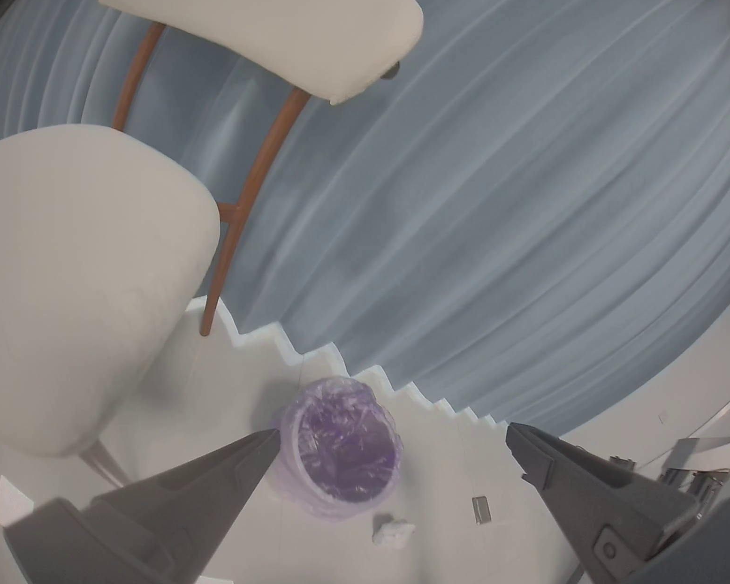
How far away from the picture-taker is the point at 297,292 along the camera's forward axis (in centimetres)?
67.8

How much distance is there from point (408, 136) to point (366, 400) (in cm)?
53.9

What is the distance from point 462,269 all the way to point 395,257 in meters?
0.17

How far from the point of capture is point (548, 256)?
1.810 ft

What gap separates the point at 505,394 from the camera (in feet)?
3.13

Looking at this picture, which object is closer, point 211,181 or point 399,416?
point 211,181

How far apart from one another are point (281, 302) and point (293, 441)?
0.40m

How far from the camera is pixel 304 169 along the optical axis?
43.6cm

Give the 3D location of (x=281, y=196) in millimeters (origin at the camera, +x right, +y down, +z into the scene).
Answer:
(-174, -198, 480)

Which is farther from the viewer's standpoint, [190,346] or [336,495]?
[190,346]

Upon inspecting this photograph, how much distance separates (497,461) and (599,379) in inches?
28.49

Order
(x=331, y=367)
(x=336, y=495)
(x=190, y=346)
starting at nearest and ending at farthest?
(x=336, y=495), (x=190, y=346), (x=331, y=367)

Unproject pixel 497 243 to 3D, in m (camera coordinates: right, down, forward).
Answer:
(0.298, -0.115, 0.501)

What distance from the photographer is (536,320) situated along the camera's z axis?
0.68m

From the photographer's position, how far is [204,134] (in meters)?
0.38

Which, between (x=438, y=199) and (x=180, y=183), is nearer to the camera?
(x=180, y=183)

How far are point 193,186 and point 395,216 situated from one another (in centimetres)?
36.7

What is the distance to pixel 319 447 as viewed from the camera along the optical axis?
0.37m

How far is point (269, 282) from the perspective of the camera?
564 millimetres

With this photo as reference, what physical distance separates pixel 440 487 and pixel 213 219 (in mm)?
1012

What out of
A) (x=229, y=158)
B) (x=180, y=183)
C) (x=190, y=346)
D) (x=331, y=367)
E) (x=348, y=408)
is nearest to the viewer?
(x=180, y=183)

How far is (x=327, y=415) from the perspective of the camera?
433 mm

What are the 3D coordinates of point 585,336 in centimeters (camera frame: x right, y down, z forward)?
(85.6, 15.9, 71.4)
